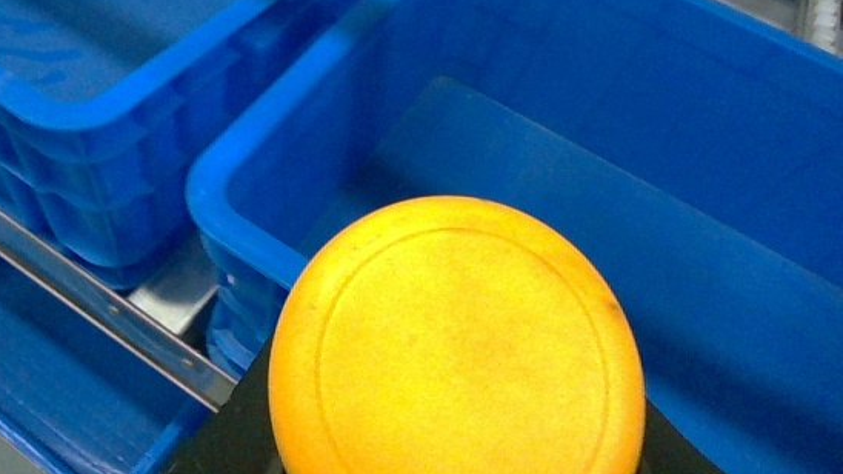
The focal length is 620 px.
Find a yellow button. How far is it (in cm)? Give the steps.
Position in the image: (459, 350)
Edge pixels: (271, 353), (637, 353)
Span in pixels = 637 − 271 = 366 px
Real span ≈ 4.1 cm
Depth = focal length × real span / span in pixels = 620 × 4.1 / 366 = 6.9 cm
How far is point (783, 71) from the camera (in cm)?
38.3
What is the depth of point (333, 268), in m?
0.071
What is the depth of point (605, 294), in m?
0.071
